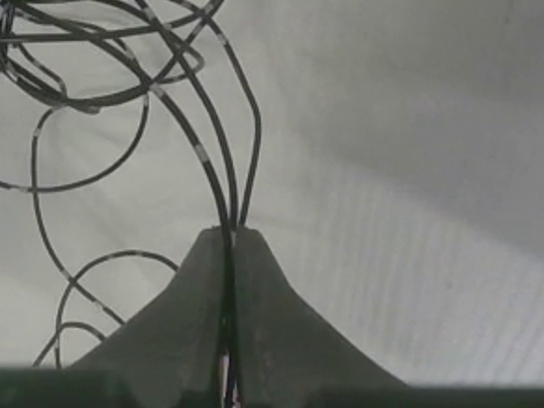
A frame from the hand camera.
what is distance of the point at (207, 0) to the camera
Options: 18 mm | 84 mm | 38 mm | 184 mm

184 mm

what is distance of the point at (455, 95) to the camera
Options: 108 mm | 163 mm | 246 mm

163 mm

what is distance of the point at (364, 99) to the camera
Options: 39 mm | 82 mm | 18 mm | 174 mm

174 mm

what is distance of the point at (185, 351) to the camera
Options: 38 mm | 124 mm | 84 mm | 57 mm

84 mm

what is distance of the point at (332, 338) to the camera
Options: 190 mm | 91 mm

91 mm

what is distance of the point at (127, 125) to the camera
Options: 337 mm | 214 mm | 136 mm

214 mm

